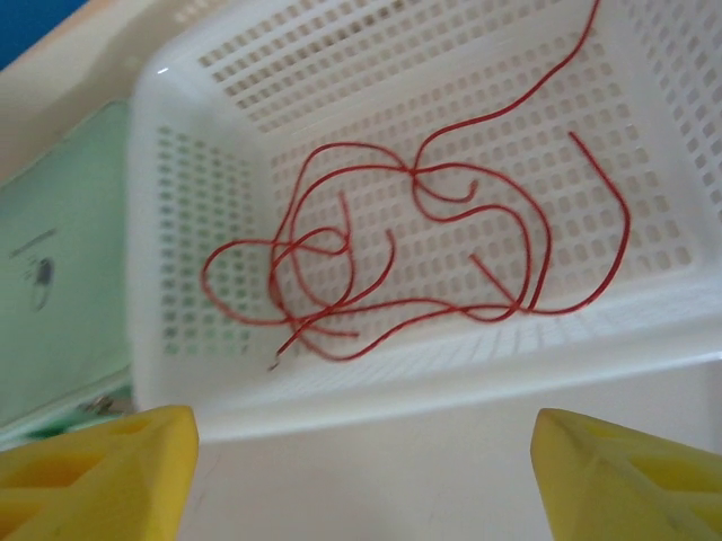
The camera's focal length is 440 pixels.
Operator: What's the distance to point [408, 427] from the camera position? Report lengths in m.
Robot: 0.285 m
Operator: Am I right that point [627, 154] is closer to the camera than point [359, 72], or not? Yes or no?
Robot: yes
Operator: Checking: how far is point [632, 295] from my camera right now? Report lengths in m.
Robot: 0.248 m
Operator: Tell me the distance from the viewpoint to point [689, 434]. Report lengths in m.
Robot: 0.226 m
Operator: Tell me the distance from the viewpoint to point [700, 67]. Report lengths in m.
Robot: 0.226 m
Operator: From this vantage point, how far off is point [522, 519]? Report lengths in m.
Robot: 0.248 m
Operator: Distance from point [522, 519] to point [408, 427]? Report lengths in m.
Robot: 0.081 m
